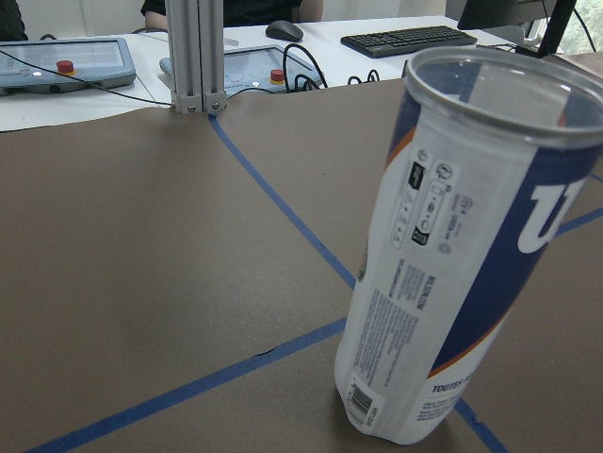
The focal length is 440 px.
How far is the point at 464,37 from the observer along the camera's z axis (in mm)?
1327

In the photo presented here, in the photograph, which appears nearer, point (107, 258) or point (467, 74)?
point (467, 74)

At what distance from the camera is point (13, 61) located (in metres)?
0.849

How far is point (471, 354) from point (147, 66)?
95.7 centimetres

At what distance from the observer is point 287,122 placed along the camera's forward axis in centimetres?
59.0

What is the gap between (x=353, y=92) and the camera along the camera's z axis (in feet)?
2.274

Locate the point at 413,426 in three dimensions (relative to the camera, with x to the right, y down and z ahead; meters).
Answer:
(0.060, 0.107, 0.237)

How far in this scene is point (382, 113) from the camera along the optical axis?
63.9 cm

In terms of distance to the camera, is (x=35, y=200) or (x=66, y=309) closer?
(x=66, y=309)

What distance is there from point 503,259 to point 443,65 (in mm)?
82

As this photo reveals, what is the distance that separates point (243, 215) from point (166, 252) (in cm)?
8.4

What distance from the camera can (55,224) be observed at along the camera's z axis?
1.283 ft

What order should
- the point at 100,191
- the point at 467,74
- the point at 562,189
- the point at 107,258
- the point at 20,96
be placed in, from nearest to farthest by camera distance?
the point at 562,189
the point at 467,74
the point at 107,258
the point at 100,191
the point at 20,96

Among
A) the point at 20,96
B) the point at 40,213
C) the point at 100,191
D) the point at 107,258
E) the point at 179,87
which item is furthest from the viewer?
the point at 20,96

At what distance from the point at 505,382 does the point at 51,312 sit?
32.9cm

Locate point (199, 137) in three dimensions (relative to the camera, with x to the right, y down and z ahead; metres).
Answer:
(-0.125, -0.111, 0.534)

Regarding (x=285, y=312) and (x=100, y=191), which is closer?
(x=285, y=312)

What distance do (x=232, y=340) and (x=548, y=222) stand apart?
0.226m

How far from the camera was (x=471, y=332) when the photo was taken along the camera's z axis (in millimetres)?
187

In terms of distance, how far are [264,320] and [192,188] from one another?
0.613 feet

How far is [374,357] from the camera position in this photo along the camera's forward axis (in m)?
0.217

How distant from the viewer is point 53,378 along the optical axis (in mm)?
279

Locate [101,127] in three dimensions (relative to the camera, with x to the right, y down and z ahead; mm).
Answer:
(-243, -122, 530)
